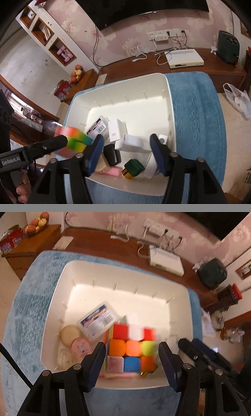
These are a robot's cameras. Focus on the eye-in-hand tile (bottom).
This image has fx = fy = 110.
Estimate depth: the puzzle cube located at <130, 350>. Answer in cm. The depth is 20.1 centimetres.
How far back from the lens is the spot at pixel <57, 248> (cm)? That's 66.1 centimetres.
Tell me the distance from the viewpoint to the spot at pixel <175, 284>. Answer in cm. Its depth is about 27.1 centimetres.
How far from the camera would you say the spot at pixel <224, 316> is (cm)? It's about 118.8 centimetres away.
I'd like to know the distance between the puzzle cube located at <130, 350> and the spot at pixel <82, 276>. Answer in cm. That's roughly 21.0 centimetres.
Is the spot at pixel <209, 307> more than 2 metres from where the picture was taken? No.
